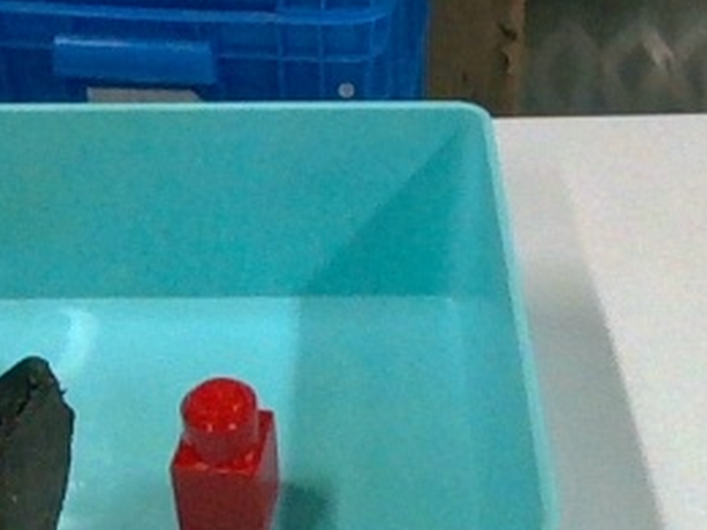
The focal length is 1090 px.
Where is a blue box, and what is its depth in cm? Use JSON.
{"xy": [314, 254], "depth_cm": 49.2}
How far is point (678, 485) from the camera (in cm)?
41.5
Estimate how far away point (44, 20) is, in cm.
68.6
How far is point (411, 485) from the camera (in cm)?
40.8
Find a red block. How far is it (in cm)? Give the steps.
Pixel: (224, 460)
Endpoints: (172, 462), (276, 462)
Size in pixels = 276 - 172 = 104 px
Physical size ~ 3.4 cm
Depth = focal length * physical size / size in pixels = 1090 * 3.4 / 104 = 35.6 cm
